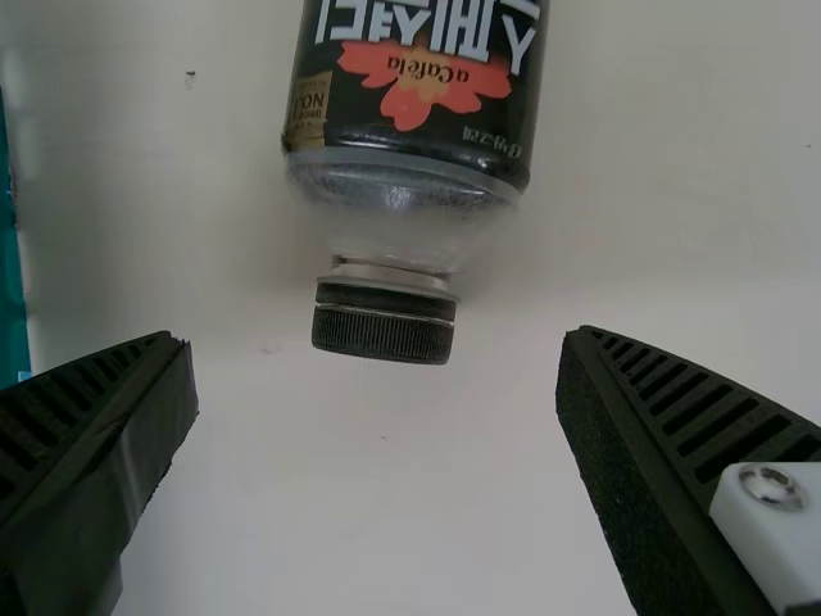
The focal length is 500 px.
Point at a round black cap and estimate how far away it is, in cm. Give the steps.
Location: (363, 321)
Endpoints: (314, 315), (451, 332)
Apparent size = √((451 - 314)² + (332 - 315)²) = 138 px
Actual size ≈ 3.8 cm
Depth = focal length × actual size / apparent size = 500 × 3.8 / 138 = 13.8 cm
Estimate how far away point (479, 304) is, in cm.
17.8
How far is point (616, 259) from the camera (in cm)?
17.8
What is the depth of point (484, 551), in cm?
17.5
